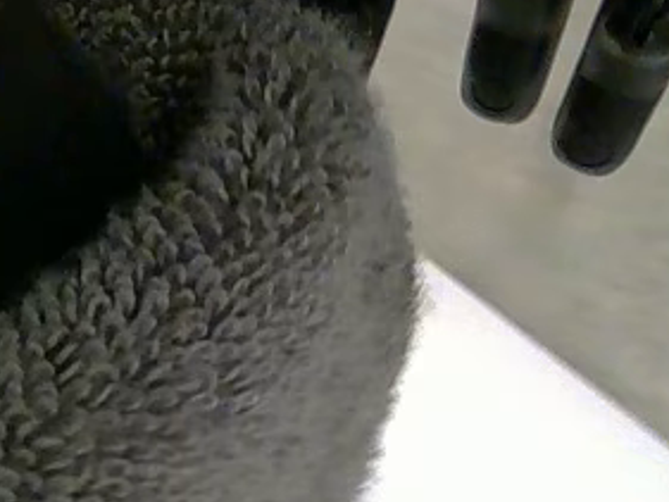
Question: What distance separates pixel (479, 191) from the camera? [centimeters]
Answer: Roughly 61.1 centimeters

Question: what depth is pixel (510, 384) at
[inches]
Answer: Roughly 18.7 inches

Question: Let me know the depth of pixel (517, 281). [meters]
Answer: Roughly 0.596 meters

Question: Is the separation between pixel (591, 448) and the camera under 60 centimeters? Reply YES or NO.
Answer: YES

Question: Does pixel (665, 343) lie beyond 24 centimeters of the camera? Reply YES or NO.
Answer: YES

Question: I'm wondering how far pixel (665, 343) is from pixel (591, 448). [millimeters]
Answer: Roughly 122 millimeters

